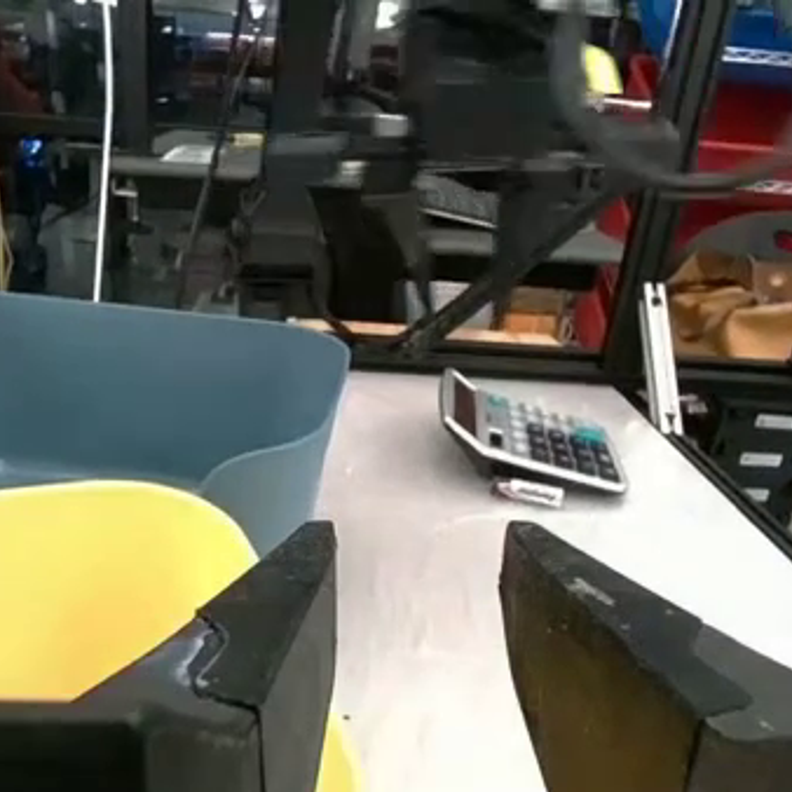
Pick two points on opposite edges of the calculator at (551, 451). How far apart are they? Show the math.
Real size ≈ 14.7 cm
Endpoints: (442, 410), (624, 478)
Size in pixels = √((624 − 442)² + (478 − 410)²) = 194 px
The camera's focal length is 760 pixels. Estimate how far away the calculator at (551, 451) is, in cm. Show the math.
Depth = focal length × real size ÷ size in pixels = 760 × 14.7 ÷ 194 = 57.6 cm
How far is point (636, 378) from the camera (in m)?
0.77
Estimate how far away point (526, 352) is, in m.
0.81
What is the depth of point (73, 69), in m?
3.28
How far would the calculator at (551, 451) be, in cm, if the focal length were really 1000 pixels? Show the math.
Depth = focal length × real size ÷ size in pixels = 1000 × 14.7 ÷ 194 = 75.8 cm
